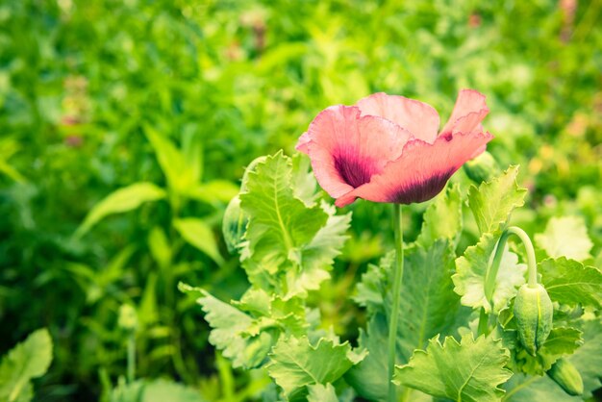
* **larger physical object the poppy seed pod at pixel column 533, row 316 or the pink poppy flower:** The pink poppy flower.
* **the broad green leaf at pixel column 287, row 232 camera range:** 0.47 m.
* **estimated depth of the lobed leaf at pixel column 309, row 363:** 0.45 m.
